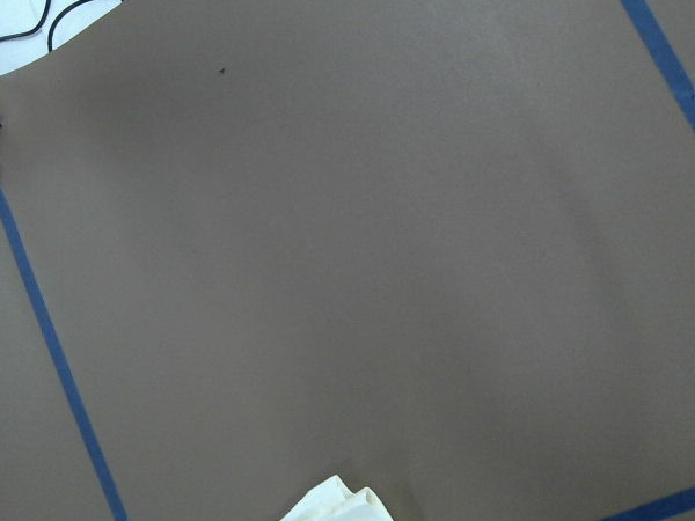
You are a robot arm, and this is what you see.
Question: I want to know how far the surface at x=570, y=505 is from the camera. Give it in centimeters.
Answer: 27.2

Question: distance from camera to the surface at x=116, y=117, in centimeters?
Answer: 35.4

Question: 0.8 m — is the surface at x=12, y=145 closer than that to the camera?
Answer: yes

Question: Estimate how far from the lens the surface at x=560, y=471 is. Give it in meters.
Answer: 0.274

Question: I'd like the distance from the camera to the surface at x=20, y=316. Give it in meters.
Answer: 0.370

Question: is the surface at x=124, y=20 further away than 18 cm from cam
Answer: yes

